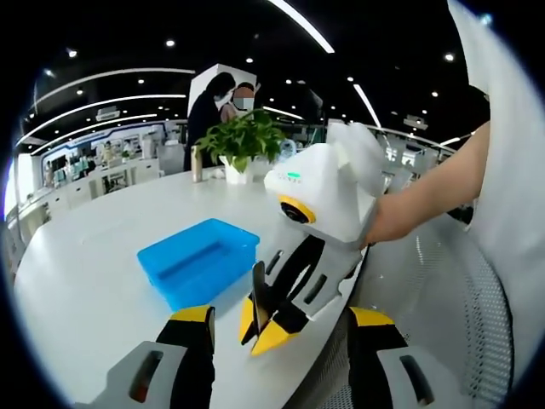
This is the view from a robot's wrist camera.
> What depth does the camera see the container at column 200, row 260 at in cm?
29.2 cm
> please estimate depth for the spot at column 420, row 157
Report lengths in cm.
379.7 cm
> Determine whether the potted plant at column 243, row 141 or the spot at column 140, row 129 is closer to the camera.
the potted plant at column 243, row 141
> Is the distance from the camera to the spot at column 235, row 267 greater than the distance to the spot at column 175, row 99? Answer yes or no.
no
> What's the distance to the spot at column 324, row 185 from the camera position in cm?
9.9 cm
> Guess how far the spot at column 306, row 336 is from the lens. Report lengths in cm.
18.5 cm
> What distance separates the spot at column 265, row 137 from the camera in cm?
66.7 cm
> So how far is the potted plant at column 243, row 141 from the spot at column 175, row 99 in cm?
486.0 cm
